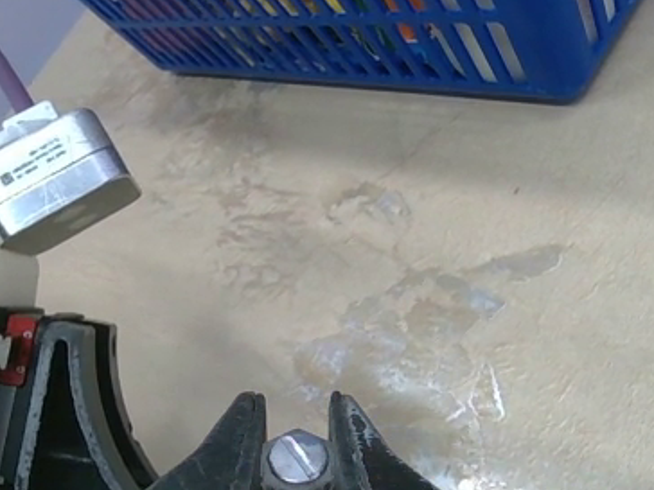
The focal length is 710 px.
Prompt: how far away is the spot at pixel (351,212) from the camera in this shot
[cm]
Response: 33.2 cm

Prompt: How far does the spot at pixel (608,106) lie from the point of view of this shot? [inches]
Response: 11.3 in

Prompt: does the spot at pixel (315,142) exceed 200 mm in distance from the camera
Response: Yes

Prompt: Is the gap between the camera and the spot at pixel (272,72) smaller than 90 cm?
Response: Yes

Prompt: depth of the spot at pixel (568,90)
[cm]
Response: 28.9 cm

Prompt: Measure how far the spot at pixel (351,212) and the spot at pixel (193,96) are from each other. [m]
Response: 0.200 m

